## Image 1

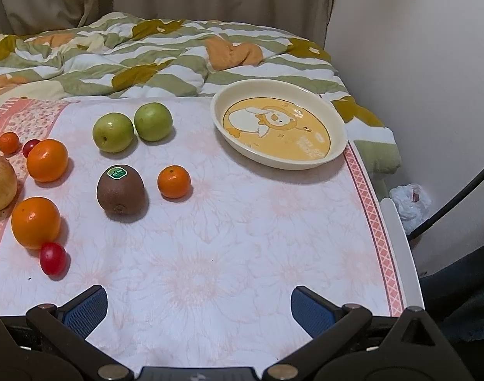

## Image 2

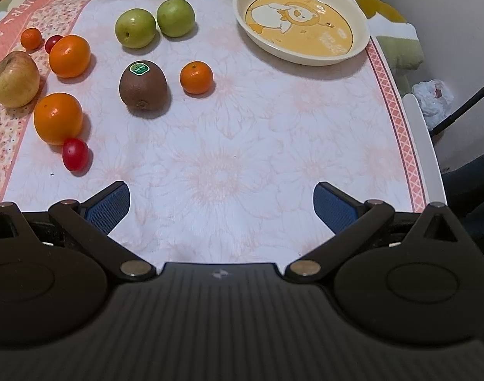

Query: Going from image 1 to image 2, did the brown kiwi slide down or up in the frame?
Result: Up.
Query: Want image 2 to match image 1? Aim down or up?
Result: Up.
